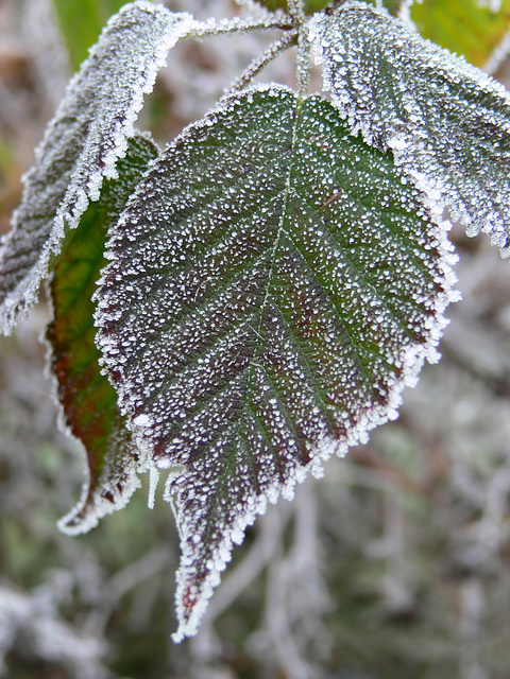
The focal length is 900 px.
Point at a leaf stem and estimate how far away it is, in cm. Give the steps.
Location: (241, 25)
Edges: (188, 34), (293, 21)
Span in the image = √((293 − 188)² + (34 − 21)²) = 106 px
True span ≈ 1.4 cm
Depth = focal length × true span / span in the image = 900 × 1.4 / 106 = 11.9 cm
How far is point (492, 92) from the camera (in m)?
0.110
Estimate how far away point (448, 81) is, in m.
0.110
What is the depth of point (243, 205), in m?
0.111
